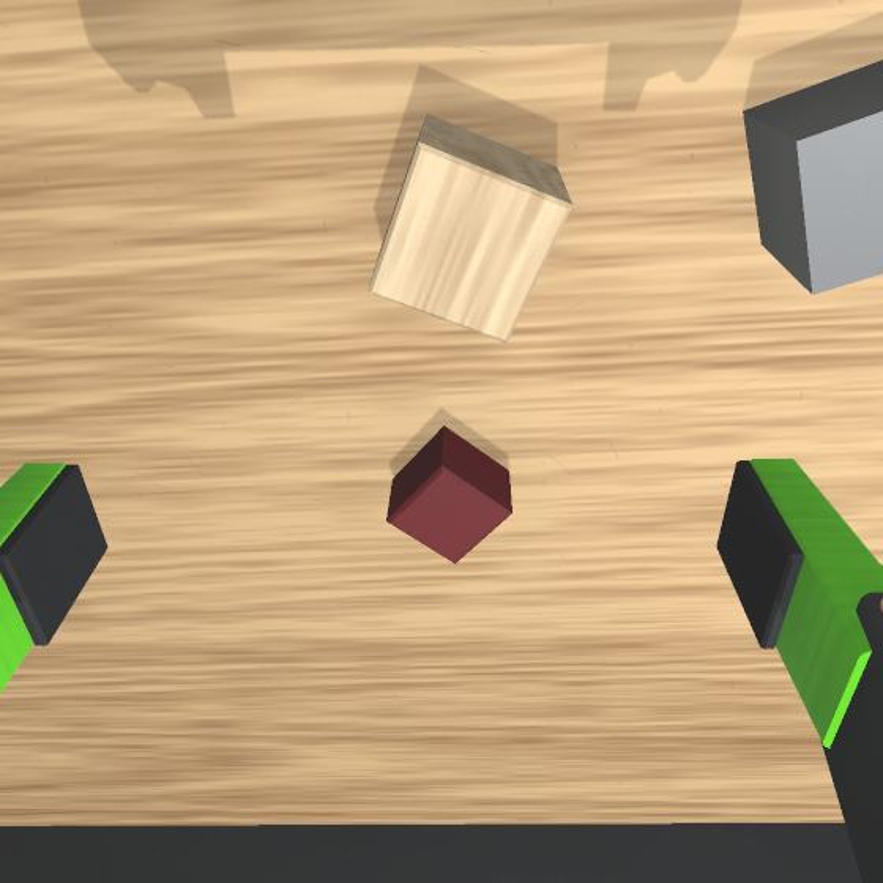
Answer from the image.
left or right from the gripper to the block @ column 470, row 230 ... right
the block @ column 450, row 495 horizontal offset from tool tip ... right by 0.006m
jaw tips to the block @ column 450, row 495 forward along the gripper's pointing direction ... 0.115m
